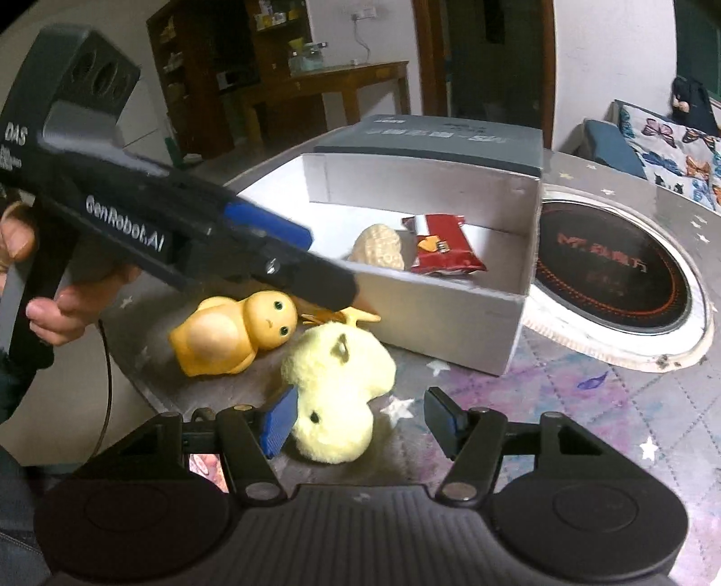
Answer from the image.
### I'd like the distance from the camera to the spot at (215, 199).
Around 6.9 inches.

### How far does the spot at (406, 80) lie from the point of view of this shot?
Around 70.4 inches.

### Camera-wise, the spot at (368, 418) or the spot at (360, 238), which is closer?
The spot at (368, 418).

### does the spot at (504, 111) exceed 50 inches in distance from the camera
Yes.

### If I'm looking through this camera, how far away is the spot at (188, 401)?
Around 8.5 inches.

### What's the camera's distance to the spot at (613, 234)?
Around 11.9 inches.

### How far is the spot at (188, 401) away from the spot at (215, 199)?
Around 5.6 inches.

